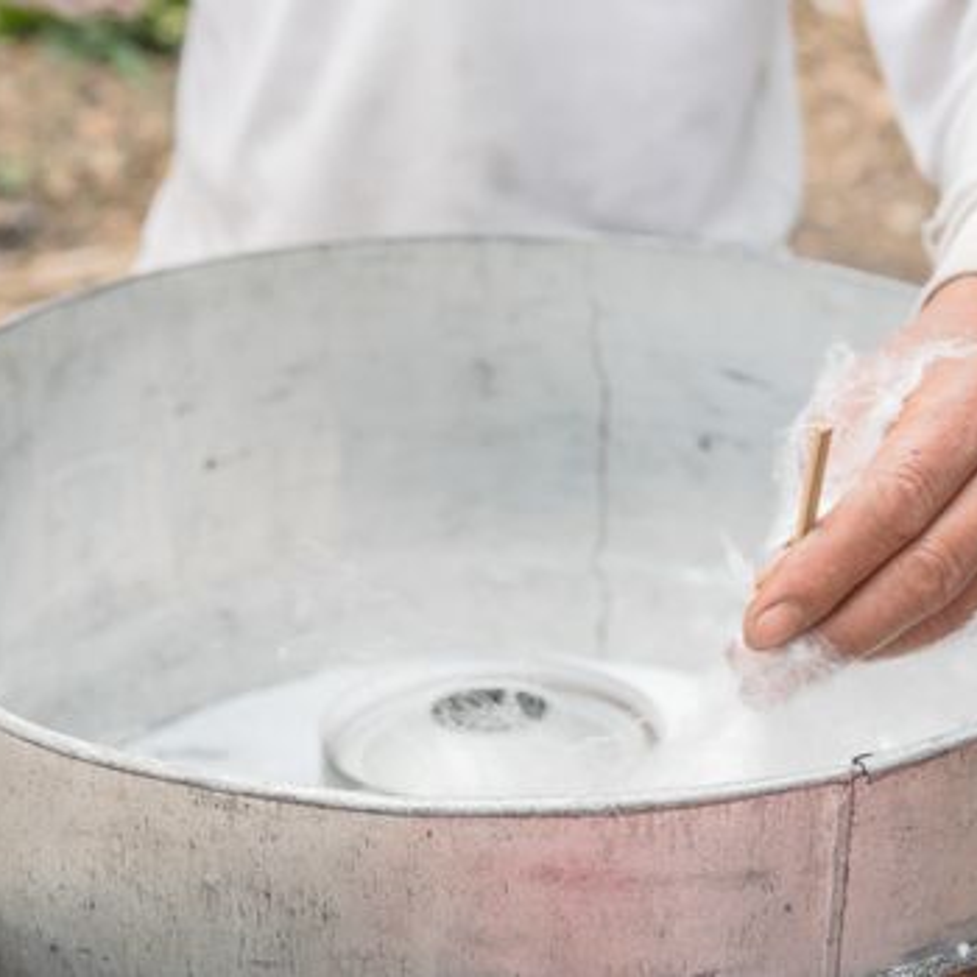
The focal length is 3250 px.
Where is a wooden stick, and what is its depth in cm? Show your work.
Pixel: (813, 484)
Edge pixels: (791, 545), (824, 428)
Apparent size = √((824 − 791)² + (545 − 428)²) = 122 px
Actual size ≈ 4.1 cm
Depth = focal length × actual size ÷ apparent size = 3250 × 4.1 ÷ 122 = 109.2 cm
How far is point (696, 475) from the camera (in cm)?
140.7
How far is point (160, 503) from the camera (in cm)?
135.8
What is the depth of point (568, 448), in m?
1.405
